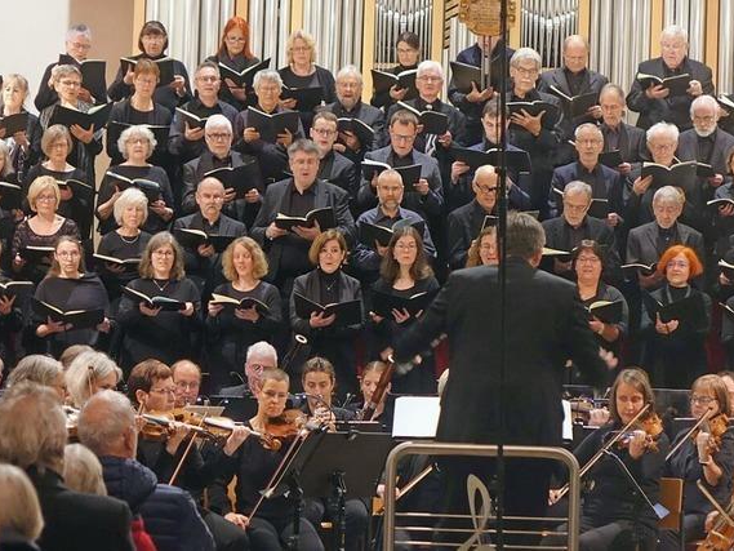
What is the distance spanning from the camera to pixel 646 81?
18.5 metres

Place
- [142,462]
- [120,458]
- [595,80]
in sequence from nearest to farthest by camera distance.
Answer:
[120,458], [142,462], [595,80]

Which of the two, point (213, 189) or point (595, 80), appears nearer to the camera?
point (213, 189)

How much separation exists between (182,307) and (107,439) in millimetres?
6706

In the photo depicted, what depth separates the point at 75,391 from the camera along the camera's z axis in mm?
11251

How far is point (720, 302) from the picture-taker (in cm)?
1619

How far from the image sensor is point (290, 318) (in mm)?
15221

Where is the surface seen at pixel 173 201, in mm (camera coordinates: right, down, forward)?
(-1068, -406, 17063)

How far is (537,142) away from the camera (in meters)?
17.4

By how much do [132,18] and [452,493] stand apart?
562 inches

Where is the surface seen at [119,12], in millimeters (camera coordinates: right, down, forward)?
(-1824, -1938, 22774)

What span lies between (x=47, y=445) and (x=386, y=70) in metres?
11.8

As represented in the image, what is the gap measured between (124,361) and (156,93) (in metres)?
3.14

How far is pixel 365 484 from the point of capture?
38.5ft

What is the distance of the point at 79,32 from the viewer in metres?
18.3

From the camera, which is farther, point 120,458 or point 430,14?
point 430,14

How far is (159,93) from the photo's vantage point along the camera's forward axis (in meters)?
17.9

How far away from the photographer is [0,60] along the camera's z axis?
22.0 metres

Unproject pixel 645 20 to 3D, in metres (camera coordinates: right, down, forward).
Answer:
(2.03, -1.86, 22.55)

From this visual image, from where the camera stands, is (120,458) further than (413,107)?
No

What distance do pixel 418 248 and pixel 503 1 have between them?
8.35m

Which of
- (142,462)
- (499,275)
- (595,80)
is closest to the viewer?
(499,275)

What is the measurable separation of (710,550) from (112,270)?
5.54 meters
